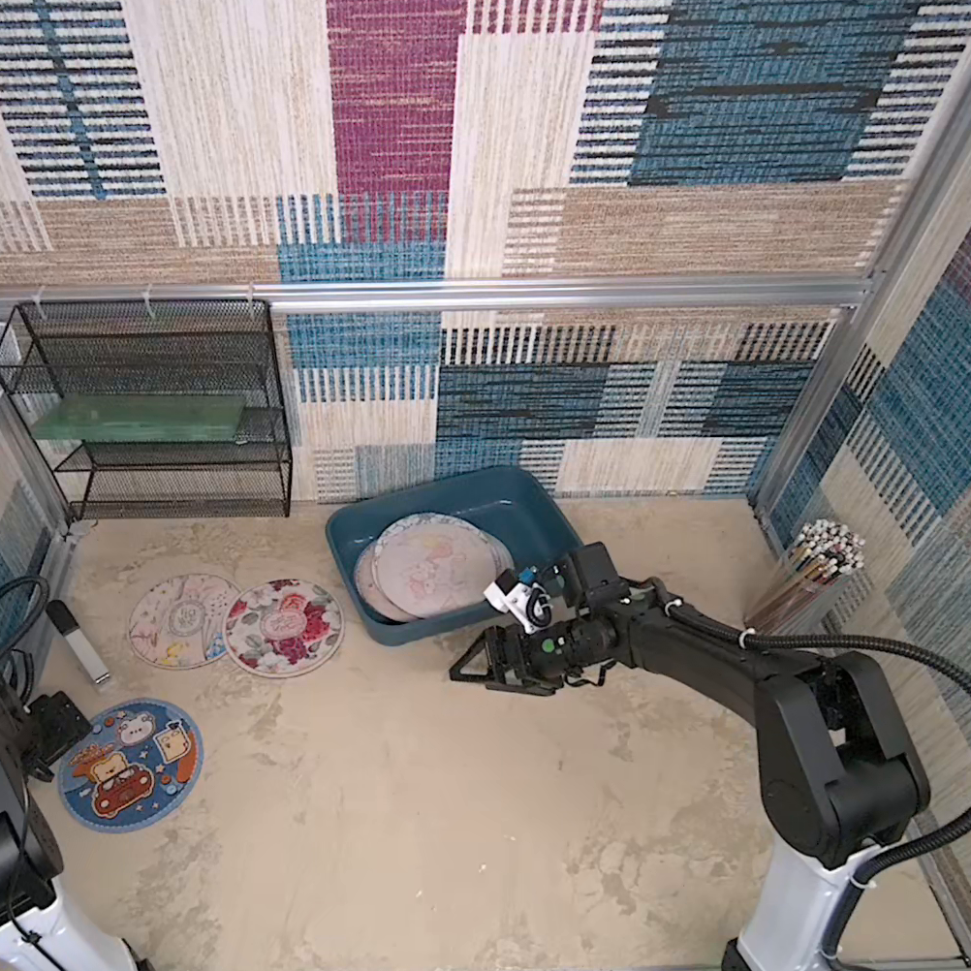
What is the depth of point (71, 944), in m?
0.560
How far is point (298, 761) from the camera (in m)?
0.949
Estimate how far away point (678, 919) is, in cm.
82.5
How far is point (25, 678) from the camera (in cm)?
83.9
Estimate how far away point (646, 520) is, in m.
1.214
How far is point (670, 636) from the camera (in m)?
0.662
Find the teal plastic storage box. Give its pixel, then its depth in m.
(540, 534), 1.172 m
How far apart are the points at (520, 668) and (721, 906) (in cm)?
35.8
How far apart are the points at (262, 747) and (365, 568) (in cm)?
31.9
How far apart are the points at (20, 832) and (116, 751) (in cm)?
48.7
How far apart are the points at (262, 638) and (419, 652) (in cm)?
22.8
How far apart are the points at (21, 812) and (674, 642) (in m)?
0.538
